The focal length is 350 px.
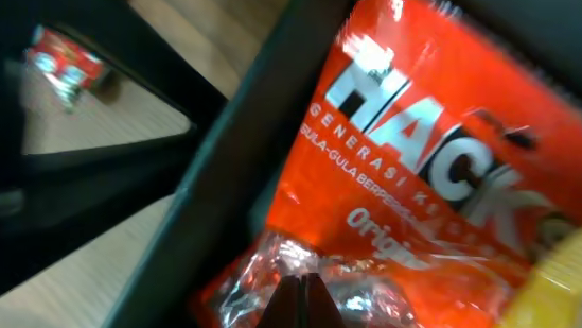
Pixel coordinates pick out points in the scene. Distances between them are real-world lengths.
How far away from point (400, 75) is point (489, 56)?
0.079 ft

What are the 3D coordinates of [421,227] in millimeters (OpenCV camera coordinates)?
(39, 19, 102)

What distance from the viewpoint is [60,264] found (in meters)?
0.210

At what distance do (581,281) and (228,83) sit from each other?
144mm

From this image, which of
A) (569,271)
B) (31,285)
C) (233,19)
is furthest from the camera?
(31,285)

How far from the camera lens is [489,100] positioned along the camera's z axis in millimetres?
96

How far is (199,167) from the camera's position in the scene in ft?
0.273

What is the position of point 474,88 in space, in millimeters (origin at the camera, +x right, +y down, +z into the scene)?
(51, -21, 96)

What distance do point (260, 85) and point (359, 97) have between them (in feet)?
0.101

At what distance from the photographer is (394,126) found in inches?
3.88

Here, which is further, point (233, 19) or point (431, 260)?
point (233, 19)

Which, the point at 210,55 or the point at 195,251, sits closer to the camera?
the point at 195,251

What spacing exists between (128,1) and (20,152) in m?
0.139

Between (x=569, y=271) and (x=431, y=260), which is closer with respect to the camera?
(x=569, y=271)

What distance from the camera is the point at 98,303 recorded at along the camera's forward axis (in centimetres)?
20.2

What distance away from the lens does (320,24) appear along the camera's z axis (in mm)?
92

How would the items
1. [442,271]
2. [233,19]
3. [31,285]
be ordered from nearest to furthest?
[442,271], [233,19], [31,285]

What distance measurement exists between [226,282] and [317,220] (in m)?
0.050

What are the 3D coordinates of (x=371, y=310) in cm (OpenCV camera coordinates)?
(2.6, 4.8, 11.1)

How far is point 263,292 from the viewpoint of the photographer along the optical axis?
0.416ft

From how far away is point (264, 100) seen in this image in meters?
0.093

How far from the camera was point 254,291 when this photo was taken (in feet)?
0.420

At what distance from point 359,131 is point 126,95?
0.440 feet
